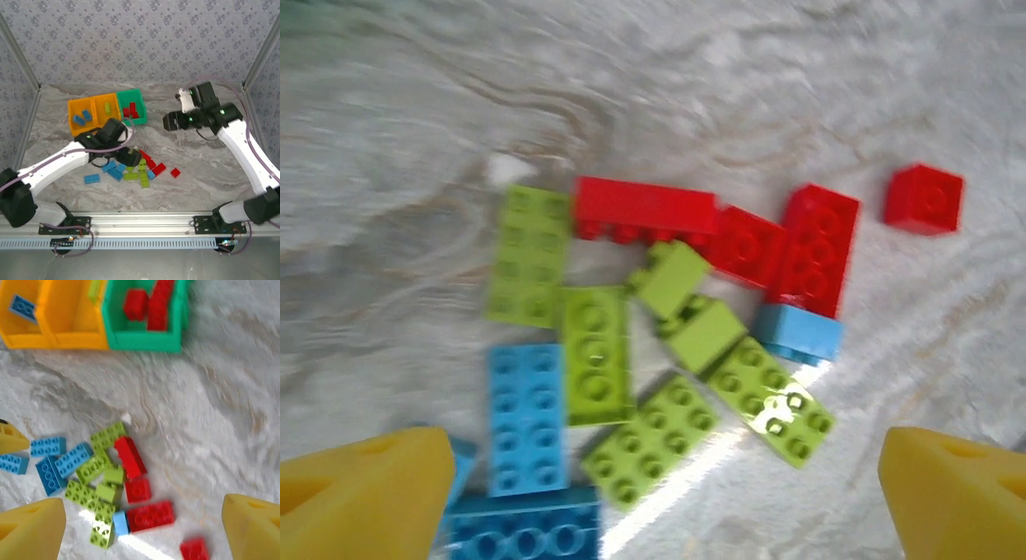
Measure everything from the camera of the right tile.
For the fingertips to meet the lone red brick at (923,198), what sideways, vertical and forward/back shift is required? In mm, please.
=> The move that takes the tool tip to the lone red brick at (923,198), in its own frame, is 137 mm to the right, 7 mm up and 169 mm forward.
Work out how far the gripper fingertips are from the loose small studded plastic bricks at (595,353). In mm, please.
=> The distance separating the loose small studded plastic bricks at (595,353) from the fingertips is 125 mm.
